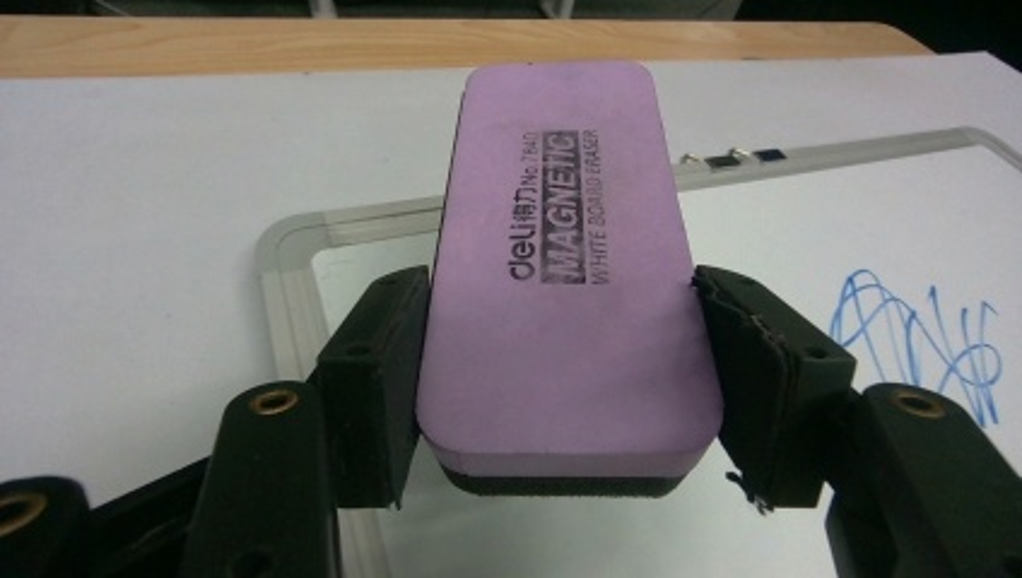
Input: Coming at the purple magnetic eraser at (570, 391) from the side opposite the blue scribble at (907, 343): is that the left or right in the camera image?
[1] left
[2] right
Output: [1]
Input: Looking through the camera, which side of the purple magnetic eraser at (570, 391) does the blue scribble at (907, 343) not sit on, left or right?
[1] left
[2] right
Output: [1]
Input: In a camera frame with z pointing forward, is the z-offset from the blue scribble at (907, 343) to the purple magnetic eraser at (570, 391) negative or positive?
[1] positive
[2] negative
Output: [2]
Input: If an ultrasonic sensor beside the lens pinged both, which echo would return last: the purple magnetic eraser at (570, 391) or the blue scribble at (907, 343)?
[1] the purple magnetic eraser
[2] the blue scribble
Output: [2]
